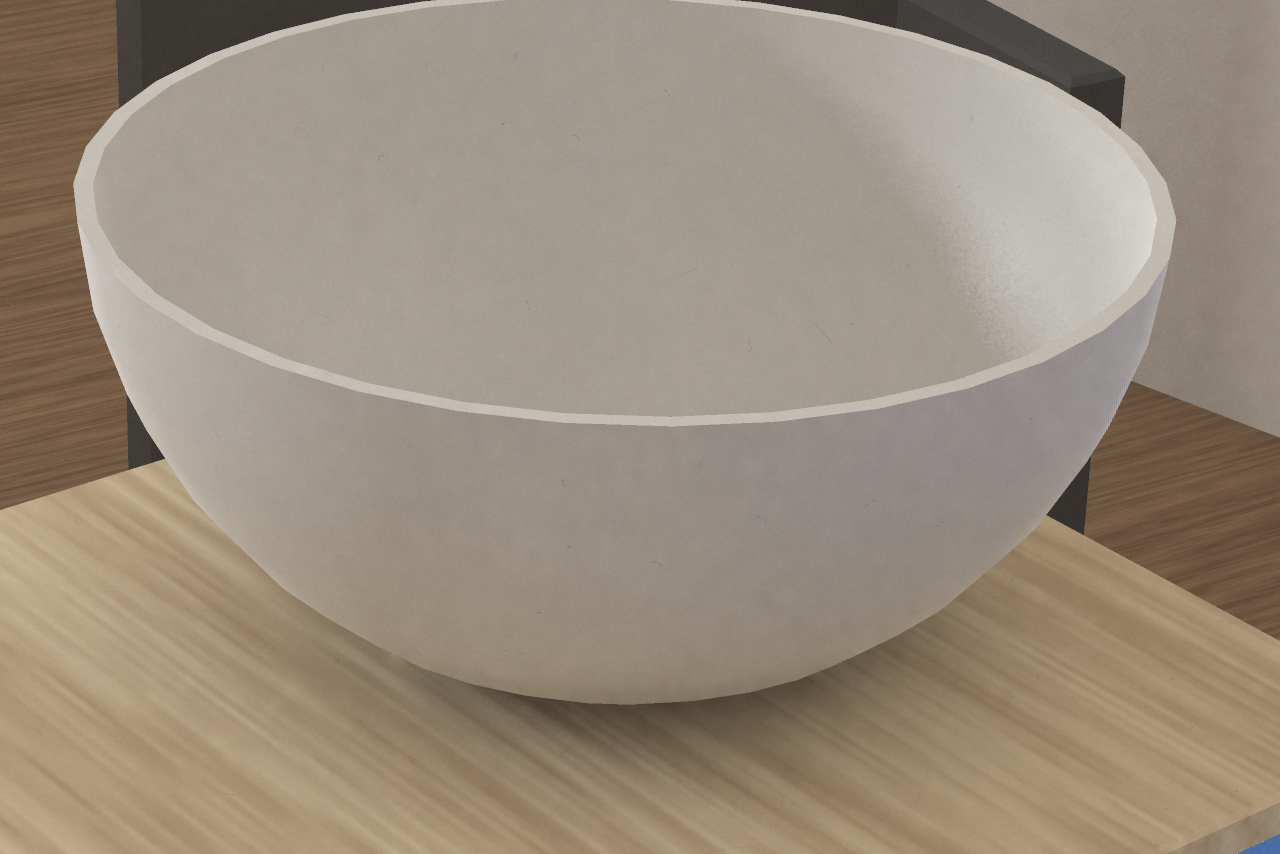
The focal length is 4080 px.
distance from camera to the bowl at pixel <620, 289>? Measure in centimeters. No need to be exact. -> 72 cm
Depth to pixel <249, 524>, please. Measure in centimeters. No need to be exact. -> 61 cm
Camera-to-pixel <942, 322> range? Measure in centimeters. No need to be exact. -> 70 cm
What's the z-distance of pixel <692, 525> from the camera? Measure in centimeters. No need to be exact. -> 57 cm
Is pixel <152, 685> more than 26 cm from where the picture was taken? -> yep
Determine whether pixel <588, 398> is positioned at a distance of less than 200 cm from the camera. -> yep
